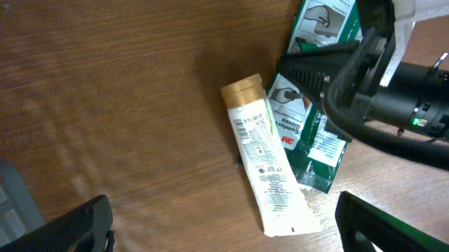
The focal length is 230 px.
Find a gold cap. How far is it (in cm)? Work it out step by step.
Pixel: (242, 92)
Edge pixels: (224, 99), (261, 85)
Size in pixels = sqrt((261 - 224)^2 + (99 - 85)^2) = 40 px
True size: about 4.2 cm
Depth = focal length * true size / size in pixels = 230 * 4.2 / 40 = 24.1 cm
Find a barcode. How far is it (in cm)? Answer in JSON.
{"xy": [242, 132], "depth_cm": 24.8}
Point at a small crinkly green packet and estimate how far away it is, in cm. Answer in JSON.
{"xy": [326, 24], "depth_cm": 28.2}
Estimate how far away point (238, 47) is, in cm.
28.4
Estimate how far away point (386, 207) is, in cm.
34.3
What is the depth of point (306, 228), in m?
0.311
